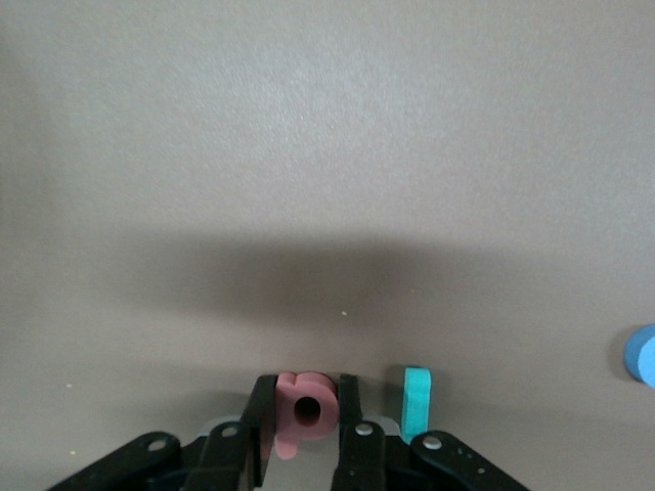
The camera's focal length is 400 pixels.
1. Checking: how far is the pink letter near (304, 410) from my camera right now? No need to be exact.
156 mm.
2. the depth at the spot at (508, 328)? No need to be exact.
153 mm.
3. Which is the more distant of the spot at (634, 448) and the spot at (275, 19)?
The spot at (634, 448).
